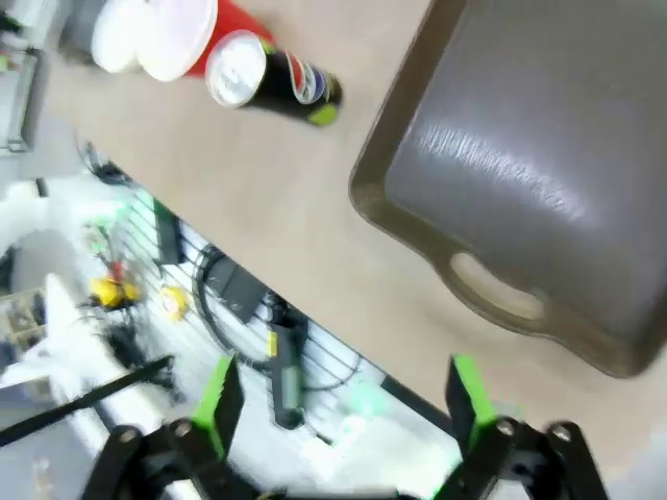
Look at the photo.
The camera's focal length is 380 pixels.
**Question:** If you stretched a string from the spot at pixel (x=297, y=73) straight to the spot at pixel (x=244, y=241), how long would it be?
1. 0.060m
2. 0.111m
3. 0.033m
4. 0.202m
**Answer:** 4.

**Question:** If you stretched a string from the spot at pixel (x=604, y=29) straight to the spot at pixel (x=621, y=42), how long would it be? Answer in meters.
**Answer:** 0.016m

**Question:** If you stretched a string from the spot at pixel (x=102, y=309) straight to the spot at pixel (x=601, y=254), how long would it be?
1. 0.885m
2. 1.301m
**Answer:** 1.

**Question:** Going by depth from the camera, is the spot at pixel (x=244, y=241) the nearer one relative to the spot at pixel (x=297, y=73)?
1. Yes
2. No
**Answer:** 2.

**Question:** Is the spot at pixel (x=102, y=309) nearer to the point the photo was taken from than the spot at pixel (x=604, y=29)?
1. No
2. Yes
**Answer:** 1.

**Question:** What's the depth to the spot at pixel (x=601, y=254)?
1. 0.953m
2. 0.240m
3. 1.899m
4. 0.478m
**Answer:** 2.

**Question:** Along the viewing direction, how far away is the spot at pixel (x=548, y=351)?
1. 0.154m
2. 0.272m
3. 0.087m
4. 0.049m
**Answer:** 2.

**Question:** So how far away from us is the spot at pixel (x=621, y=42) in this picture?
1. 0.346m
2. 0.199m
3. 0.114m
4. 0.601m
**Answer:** 2.

